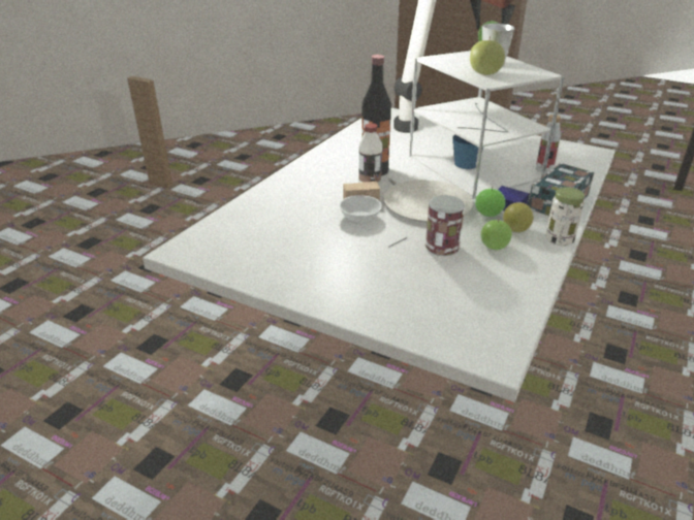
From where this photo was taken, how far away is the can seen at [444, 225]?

Roughly 1.16 m.

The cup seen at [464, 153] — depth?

Roughly 1.53 m.

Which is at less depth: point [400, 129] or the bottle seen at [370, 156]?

The bottle seen at [370, 156].

